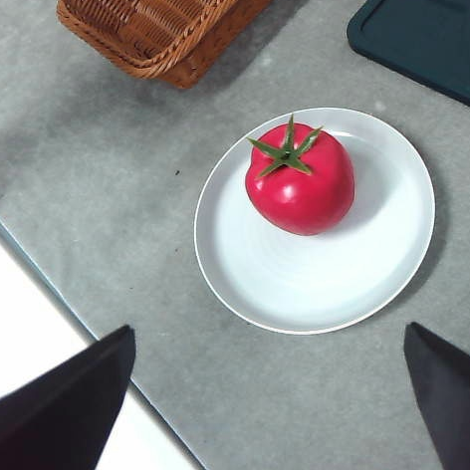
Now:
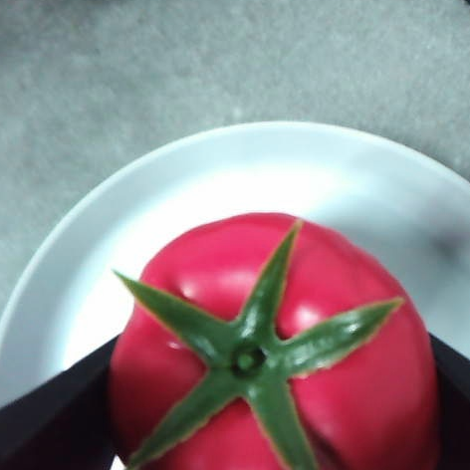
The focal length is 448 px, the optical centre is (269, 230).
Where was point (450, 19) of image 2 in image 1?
[359, 64]
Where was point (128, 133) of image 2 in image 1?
[234, 138]
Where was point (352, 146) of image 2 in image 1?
[323, 114]
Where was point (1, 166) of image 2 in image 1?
[182, 163]
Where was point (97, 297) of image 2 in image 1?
[231, 197]
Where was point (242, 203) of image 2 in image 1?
hidden
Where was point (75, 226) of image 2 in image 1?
[220, 168]
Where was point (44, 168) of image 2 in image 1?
[200, 159]
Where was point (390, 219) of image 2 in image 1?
[345, 139]
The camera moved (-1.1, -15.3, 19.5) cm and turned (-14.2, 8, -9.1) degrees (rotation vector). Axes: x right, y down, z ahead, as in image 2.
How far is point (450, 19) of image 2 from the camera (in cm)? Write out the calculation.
In image 1: (359, 64)
Lens distortion: small
Corrected for the turn = (359, 64) rotated by (14.2, -8, 9.1) degrees = (340, -58)
Disparity in x = 340 - 450 = -110 px
Pixels from centre = 340 - 269 = 71 px
Depth = (focal length × move right - pixels from centre × move ahead) / disparity = (448 × (-1.1) - 71 × 19.5) / (-110) = (-492.8 - 1384.5) / (-110) = -1877.3 / (-110) = 17.1 cm
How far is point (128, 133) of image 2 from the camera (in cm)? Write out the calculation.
In image 1: (234, 138)
Lens distortion: small
Corrected for the turn = (234, 138) rotated by (14.2, -8, 9.1) degrees = (190, 0)
Disparity in y = 0 - 133 = -133 px
Pixels from centre = 0 - 230 = -230 px
Depth = (focal length × move down - pixels from centre × move ahead) / disparity = (448 × (-15.3) - (-230) × 19.5) / (-133) = (-6854.4 - (-4485)) / (-133) = -2369.4 / (-133) = 17.8 cm
